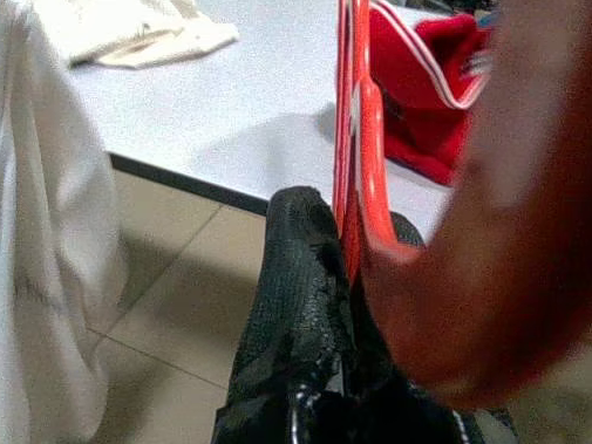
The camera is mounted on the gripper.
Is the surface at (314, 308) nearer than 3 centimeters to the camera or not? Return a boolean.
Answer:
False
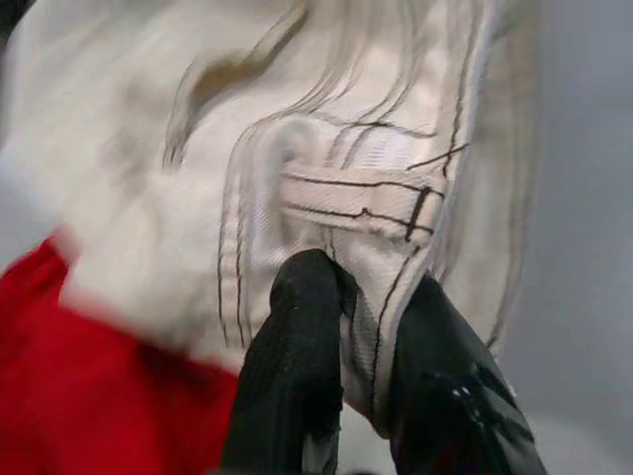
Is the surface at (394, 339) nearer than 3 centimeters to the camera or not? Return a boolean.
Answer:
False
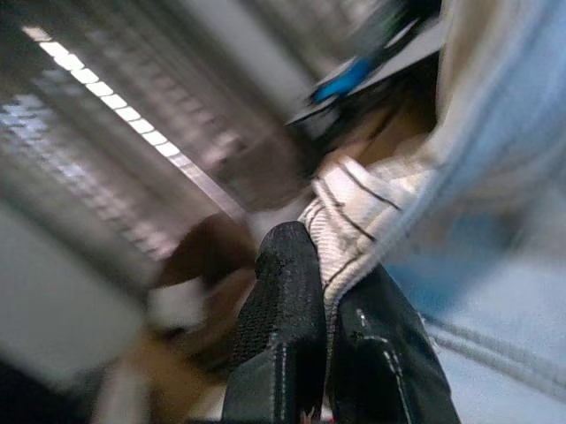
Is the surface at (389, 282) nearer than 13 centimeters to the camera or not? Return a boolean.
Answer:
True
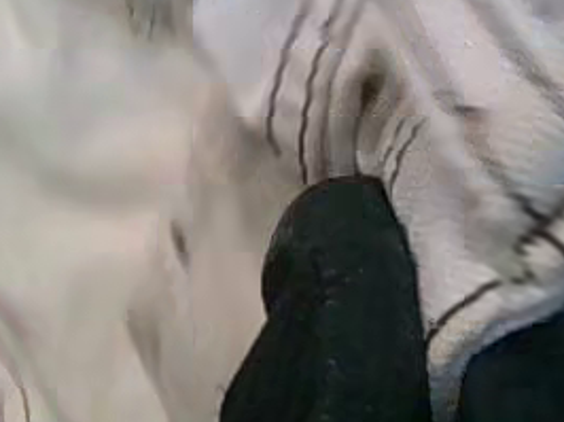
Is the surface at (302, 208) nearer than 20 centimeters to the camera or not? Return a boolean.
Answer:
True
